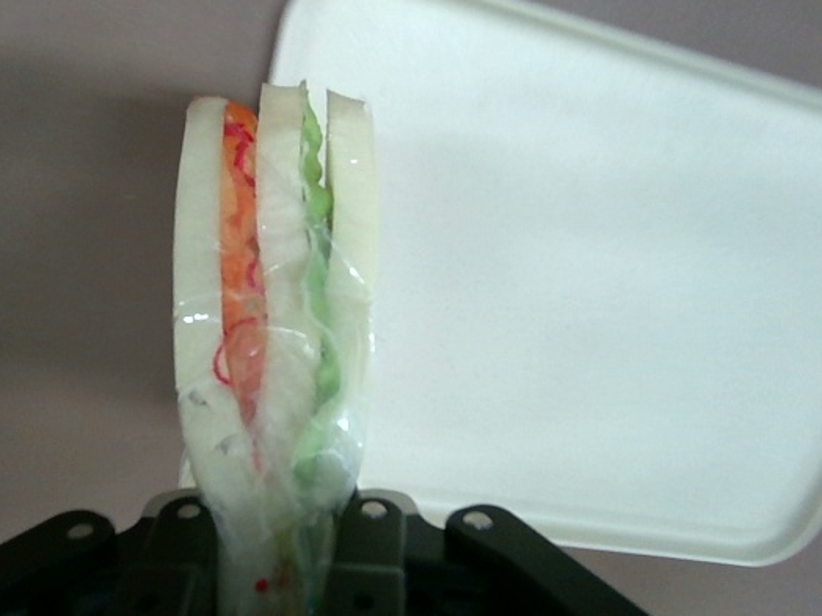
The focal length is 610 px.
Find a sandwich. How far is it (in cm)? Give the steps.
Pixel: (275, 308)
Endpoints: (174, 359), (367, 359)
Span in pixels = 367 - 174 = 193 px
Actual span ≈ 4.1 cm
Distance from the camera = focal length · actual span / span in pixels = 610 · 4.1 / 193 = 13.0 cm
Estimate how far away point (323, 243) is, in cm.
14.0
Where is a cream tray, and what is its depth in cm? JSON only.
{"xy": [581, 276], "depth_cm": 31.0}
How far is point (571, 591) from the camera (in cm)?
9.4
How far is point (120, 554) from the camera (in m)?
0.108
